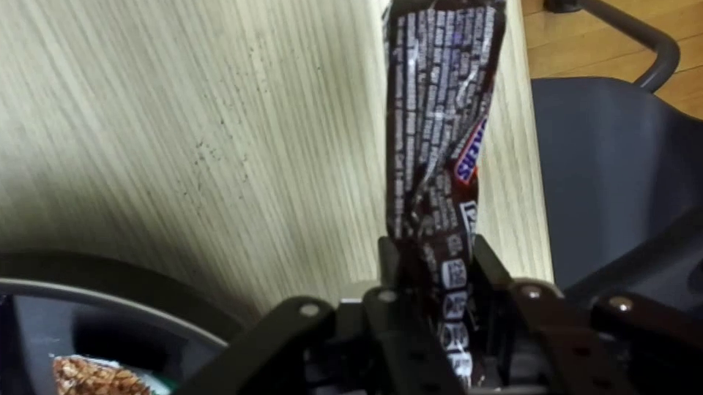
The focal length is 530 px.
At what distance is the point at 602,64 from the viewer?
1036 millimetres

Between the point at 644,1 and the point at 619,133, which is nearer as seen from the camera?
the point at 619,133

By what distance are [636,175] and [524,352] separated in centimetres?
55.8

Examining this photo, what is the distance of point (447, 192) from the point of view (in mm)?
145

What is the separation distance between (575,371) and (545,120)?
519 millimetres

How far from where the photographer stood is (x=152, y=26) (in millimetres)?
211

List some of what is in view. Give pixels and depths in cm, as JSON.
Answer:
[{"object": "brown-wrapped bar", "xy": [443, 124], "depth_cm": 14.1}]

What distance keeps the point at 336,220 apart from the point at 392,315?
5.53 inches

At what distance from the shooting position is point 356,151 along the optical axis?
0.801 feet

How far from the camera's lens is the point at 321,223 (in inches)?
9.96

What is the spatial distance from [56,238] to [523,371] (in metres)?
0.206

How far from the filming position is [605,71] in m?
1.042

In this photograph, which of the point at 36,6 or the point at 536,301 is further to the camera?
the point at 36,6

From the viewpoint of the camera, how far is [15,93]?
21.0cm

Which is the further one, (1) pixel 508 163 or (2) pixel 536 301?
(1) pixel 508 163

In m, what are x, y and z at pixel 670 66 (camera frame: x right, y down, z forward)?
(0.348, -0.143, 0.601)

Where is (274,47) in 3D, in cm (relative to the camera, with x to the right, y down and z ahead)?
(-3.2, -6.2, 22.2)

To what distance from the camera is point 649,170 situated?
595 millimetres
